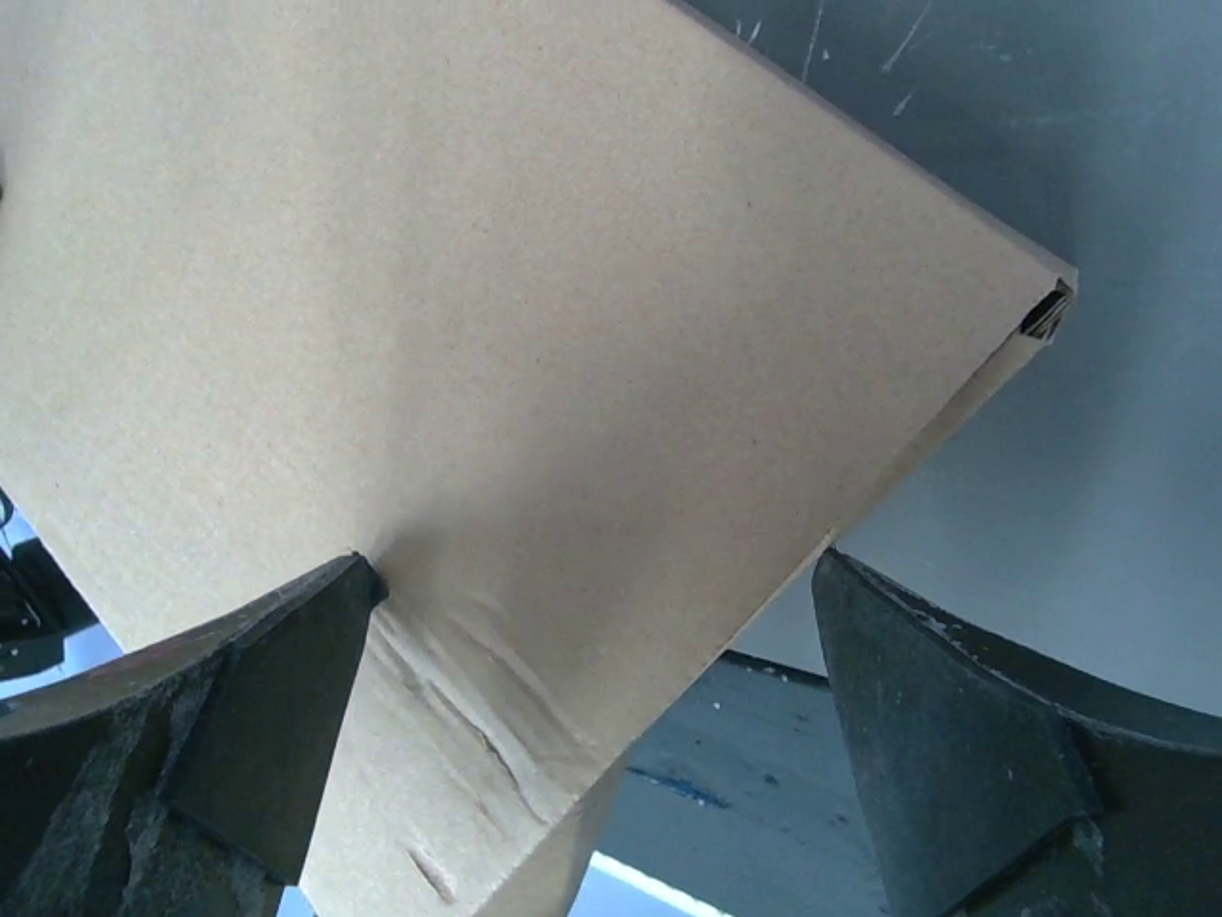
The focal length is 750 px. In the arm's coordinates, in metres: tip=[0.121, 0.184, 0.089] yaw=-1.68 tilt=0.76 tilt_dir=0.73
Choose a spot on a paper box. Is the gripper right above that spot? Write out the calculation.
Paper box: at (480, 287)
Spot straight below the gripper: (592, 566)
Offset right in the image ≈ -0.022 m
Offset up in the image ≈ 0.054 m
Image right, in the arm's axes = (cos(yaw), sin(yaw)) = (cos(-1.68), sin(-1.68)) = (-0.109, -0.994)
Image up, in the arm's axes = (-sin(yaw), cos(yaw)) = (0.994, -0.109)
Move = offset right * image right + offset up * image up = -0.022 * (-0.109, -0.994) + 0.054 * (0.994, -0.109) = (0.056, 0.016) m
Goal = tip + move = (0.121, 0.184) + (0.056, 0.016) = (0.177, 0.200) m
Length of the move = sqrt(0.056^2 + 0.016^2) = 0.058 m
Lined up (within 0.02 m)? 0.058 >= 0.02, so no
